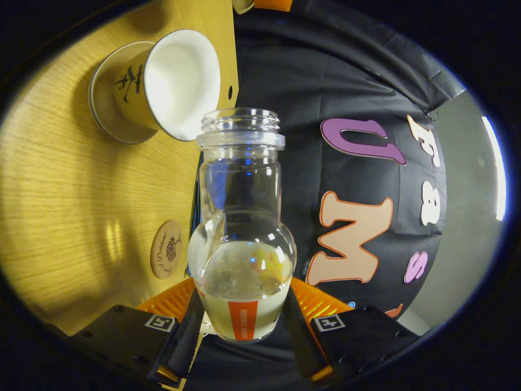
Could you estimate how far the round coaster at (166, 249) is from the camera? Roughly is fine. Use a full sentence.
The round coaster at (166, 249) lies at roughly 218 millimetres from the camera.
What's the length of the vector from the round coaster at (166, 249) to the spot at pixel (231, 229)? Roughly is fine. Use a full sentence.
distance from the round coaster at (166, 249) to the spot at pixel (231, 229) is roughly 204 millimetres
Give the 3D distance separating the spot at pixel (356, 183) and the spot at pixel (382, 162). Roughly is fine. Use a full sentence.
The spot at pixel (356, 183) and the spot at pixel (382, 162) are 149 millimetres apart.
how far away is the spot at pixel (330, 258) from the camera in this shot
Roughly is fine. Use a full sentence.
The camera sees the spot at pixel (330, 258) at a depth of 504 millimetres.
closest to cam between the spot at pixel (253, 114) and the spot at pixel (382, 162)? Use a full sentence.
In the comparison between the spot at pixel (253, 114) and the spot at pixel (382, 162), the closer to the camera is the spot at pixel (253, 114).
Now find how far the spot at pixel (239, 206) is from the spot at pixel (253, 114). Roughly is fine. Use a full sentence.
The real-world distance between the spot at pixel (253, 114) and the spot at pixel (239, 206) is approximately 45 millimetres.
